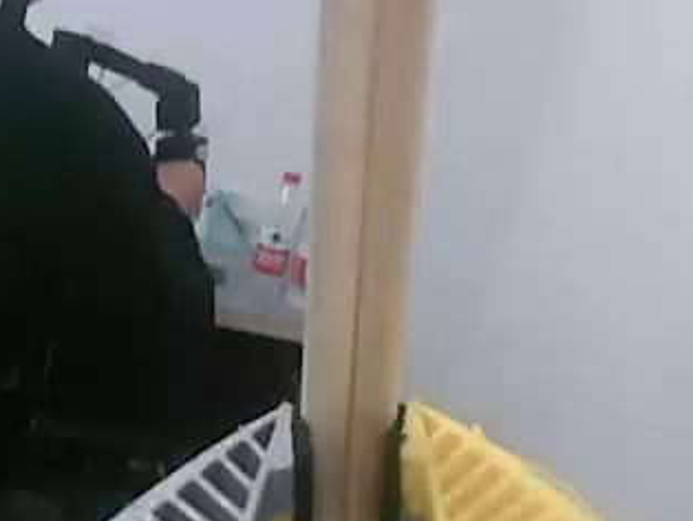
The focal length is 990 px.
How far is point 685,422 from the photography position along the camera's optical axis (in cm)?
94.5

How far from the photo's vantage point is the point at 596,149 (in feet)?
3.898

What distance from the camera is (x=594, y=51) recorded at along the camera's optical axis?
1233mm

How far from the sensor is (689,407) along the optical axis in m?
0.945

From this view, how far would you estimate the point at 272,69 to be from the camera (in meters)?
2.688

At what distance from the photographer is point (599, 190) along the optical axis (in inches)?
45.92

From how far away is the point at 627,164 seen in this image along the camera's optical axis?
44.14 inches

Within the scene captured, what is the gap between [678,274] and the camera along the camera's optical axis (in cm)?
99.7

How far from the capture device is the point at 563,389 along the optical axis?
116.3 centimetres

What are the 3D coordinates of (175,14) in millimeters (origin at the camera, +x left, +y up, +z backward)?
(437, 635, -2652)
